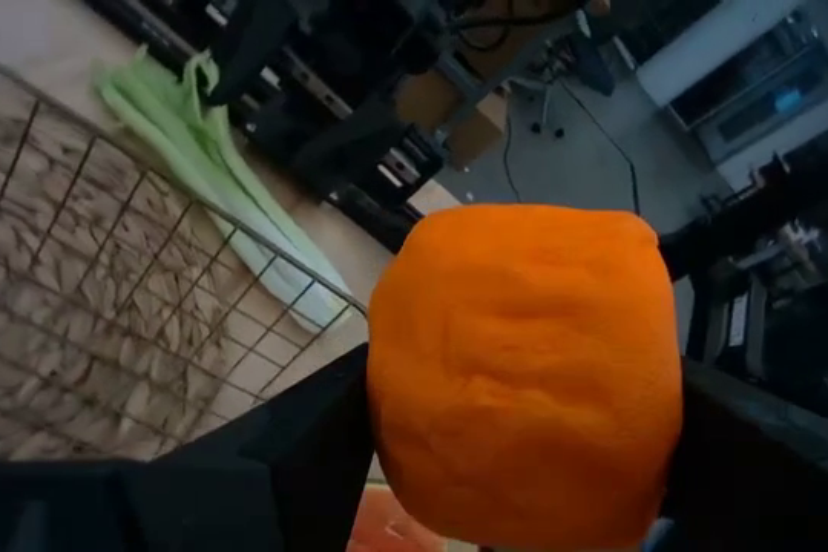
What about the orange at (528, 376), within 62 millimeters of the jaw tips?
Yes.
